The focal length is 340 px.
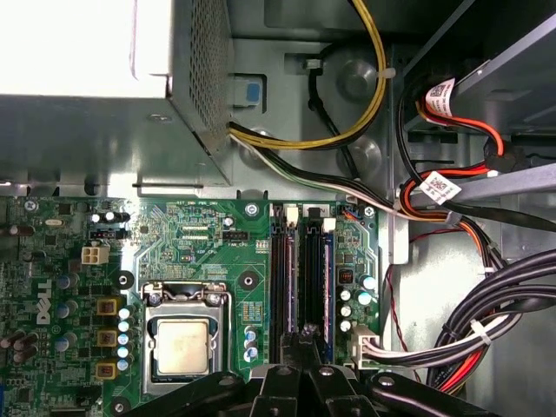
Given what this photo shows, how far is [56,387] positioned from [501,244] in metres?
0.263

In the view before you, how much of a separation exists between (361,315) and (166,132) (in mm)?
161

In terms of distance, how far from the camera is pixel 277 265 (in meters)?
0.206

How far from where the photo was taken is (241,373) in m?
0.206

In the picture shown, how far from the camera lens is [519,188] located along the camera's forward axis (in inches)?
4.47

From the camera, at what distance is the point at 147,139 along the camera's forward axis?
10.5 cm

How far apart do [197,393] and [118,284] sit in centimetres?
13.2

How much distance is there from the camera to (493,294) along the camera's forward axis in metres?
0.161

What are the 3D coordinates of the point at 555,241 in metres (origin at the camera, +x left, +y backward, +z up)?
(-0.133, -0.163, -0.014)

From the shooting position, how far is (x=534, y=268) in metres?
0.152

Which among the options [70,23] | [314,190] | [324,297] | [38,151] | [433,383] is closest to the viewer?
[70,23]

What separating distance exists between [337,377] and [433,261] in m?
0.155

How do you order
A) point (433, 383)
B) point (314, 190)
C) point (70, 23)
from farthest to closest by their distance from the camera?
point (314, 190) > point (433, 383) > point (70, 23)

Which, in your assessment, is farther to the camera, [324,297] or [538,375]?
[538,375]

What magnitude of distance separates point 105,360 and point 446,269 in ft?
0.738

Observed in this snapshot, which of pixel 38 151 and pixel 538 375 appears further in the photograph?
pixel 538 375

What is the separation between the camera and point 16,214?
0.205m

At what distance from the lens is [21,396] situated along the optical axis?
0.199 metres

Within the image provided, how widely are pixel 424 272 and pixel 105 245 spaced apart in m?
0.206

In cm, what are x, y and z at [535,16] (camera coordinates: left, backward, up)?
(-8.8, -11.7, 6.7)

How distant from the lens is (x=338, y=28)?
21.2cm

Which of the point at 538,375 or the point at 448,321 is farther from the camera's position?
the point at 538,375

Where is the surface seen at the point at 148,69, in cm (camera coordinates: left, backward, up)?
(2.7, -7.1, 3.0)
